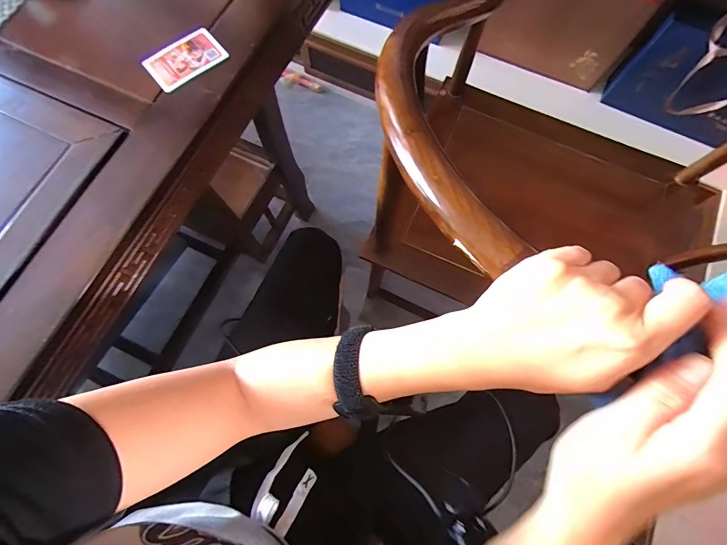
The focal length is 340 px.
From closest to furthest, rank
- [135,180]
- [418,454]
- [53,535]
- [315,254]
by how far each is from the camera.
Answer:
[53,535] < [135,180] < [418,454] < [315,254]

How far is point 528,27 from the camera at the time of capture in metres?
0.897

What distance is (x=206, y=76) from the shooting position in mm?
416

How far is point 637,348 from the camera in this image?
0.569 ft

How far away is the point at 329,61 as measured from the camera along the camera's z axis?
4.031 ft

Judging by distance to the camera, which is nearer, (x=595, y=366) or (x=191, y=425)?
(x=595, y=366)

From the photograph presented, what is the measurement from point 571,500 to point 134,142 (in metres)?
0.516

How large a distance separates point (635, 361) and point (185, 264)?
1039mm

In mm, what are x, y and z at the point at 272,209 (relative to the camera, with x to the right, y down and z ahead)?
(-238, -166, 899)

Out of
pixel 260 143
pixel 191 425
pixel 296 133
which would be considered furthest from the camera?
pixel 296 133

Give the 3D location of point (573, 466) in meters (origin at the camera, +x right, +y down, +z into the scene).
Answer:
(0.122, 0.113, 0.199)

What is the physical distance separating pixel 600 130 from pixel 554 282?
2.514 feet

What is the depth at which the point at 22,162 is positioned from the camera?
1.217 ft

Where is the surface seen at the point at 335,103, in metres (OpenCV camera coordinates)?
(-0.110, -0.670, 1.356)

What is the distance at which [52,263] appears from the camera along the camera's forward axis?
34.1cm

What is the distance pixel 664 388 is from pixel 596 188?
2.352 feet

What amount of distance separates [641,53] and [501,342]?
1.083m

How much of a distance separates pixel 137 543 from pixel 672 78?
1.295m

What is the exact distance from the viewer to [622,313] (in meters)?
0.178

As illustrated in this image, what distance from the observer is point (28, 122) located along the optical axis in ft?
1.268

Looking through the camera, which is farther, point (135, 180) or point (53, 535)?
point (135, 180)

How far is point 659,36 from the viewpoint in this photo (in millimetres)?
822

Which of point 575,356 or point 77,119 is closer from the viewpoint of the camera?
point 575,356
